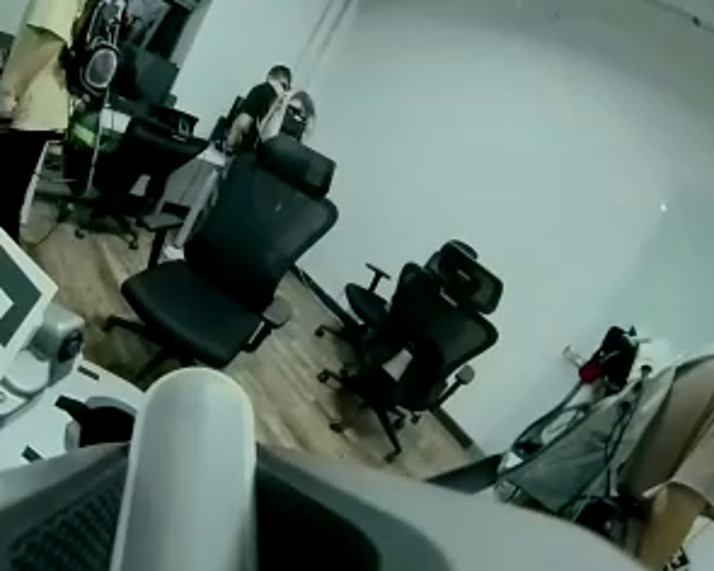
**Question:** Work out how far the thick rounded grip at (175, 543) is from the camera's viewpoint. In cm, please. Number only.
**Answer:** 7

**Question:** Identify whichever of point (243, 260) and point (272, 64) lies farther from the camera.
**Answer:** point (272, 64)

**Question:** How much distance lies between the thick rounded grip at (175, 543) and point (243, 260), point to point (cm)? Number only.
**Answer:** 149

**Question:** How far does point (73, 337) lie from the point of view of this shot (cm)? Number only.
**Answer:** 13

